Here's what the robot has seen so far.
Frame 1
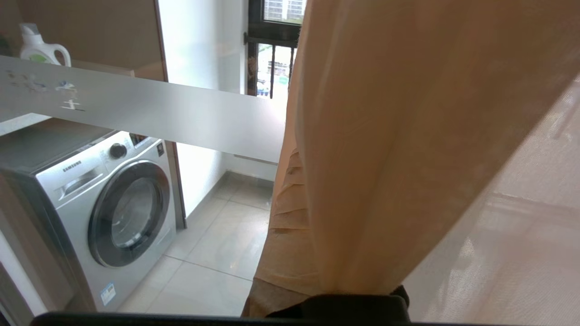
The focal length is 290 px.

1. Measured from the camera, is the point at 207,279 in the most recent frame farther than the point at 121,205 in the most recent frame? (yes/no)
yes
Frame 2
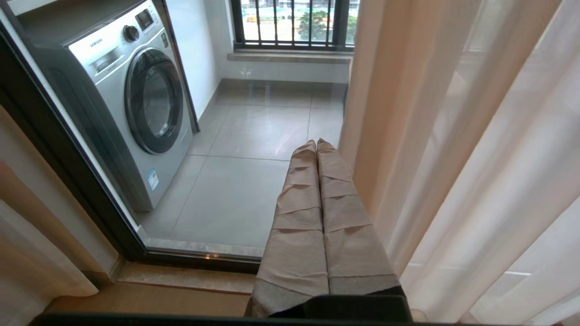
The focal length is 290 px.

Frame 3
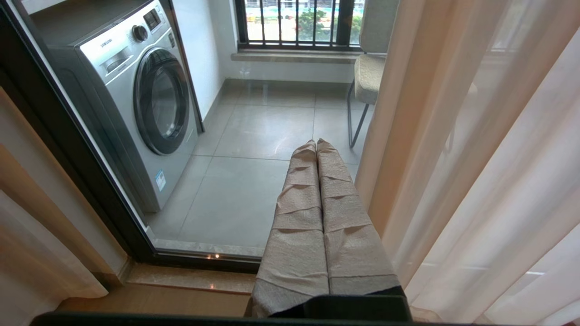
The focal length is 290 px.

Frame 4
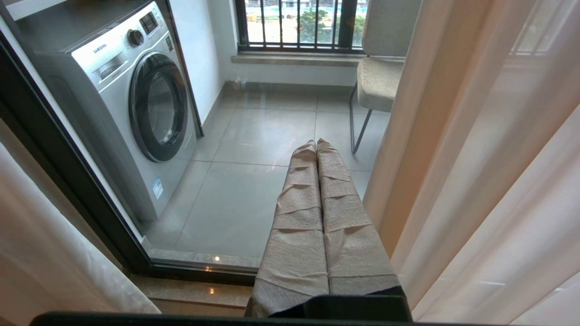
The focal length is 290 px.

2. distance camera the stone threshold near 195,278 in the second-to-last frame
3.8 ft from the camera.
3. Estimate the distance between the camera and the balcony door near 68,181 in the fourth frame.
The camera is 2.6 ft from the balcony door near 68,181 in the fourth frame.
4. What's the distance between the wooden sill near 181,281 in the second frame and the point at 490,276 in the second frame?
Around 3.4 ft.
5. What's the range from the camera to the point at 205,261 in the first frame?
I'd say 5.0 ft.
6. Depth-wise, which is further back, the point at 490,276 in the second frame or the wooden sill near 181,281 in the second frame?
Looks like the wooden sill near 181,281 in the second frame.
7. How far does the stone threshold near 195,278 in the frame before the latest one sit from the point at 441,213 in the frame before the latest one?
Straight line: 3.1 ft.
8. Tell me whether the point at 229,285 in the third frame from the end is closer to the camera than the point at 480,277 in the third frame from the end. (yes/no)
no
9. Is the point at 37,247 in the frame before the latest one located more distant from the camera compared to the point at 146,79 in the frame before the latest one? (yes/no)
no
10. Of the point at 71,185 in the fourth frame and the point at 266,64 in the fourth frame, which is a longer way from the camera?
The point at 266,64 in the fourth frame, it's more distant.
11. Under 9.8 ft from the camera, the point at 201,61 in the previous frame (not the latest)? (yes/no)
yes
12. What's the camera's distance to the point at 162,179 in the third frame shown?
About 4.3 ft from the camera.
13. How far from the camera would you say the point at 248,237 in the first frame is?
Somewhere near 5.4 ft.
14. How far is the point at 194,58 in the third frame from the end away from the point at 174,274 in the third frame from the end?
Best guess: 3.7 ft.
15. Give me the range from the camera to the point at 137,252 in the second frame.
I'd estimate 3.8 ft.
